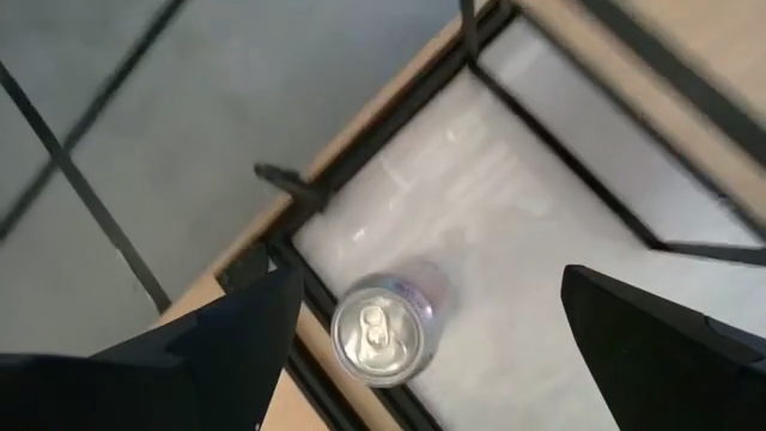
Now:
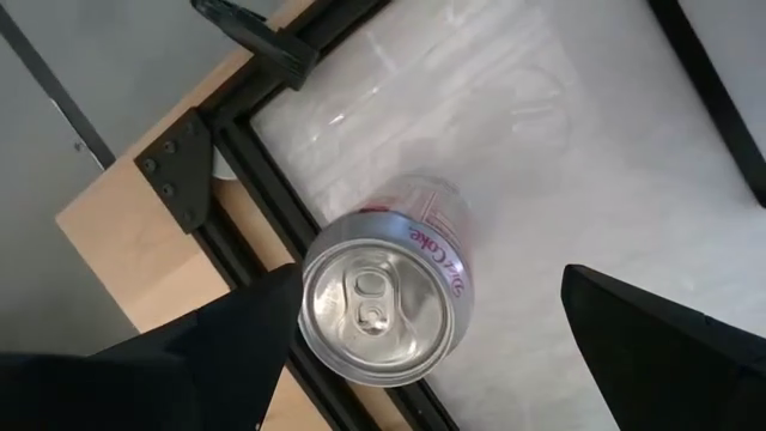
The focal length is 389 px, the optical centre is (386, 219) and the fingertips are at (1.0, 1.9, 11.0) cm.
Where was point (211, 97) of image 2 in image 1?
[263, 226]
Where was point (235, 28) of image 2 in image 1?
[280, 182]
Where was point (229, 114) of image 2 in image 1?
[277, 235]
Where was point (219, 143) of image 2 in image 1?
[272, 255]
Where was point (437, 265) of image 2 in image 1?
[412, 302]
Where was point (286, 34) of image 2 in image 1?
[313, 183]
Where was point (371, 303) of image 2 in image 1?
[375, 328]
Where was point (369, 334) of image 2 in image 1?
[374, 348]
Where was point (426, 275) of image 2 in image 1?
[406, 310]
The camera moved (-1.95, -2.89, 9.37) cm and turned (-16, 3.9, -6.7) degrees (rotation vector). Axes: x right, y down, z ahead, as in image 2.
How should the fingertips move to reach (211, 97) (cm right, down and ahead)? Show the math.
In image 1: (263, 226)
Lens distortion: small, but the parallax is too slight for a reliable depth
Estimated depth ~ 23.6 cm
Right of the camera = (x - centre x) * depth / focal length = (211 - 386) * 23.6 / 389 = -10.6 cm
Down from the camera = (y - centre y) * depth / focal length = (97 - 219) * 23.6 / 389 = -7.4 cm
Offset = (right, down, depth) - fingertips = (-10.6, -7.4, 23.6) - (1.0, 1.9, 11.0) = (-11.6, -9.3, 12.6) cm
Between the fingers? no
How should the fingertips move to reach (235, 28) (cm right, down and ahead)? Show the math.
In image 1: (280, 182)
Lens distortion: small, but the parallax is too slight for a reliable depth
Estimated depth ~ 20.6 cm
Right of the camera ~ -8.1 cm
Down from the camera ~ -10.3 cm
Offset = (right, down, depth) - fingertips = (-8.1, -10.3, 20.6) - (1.0, 1.9, 11.0) = (-9.1, -12.2, 9.6) cm
Between the fingers? no
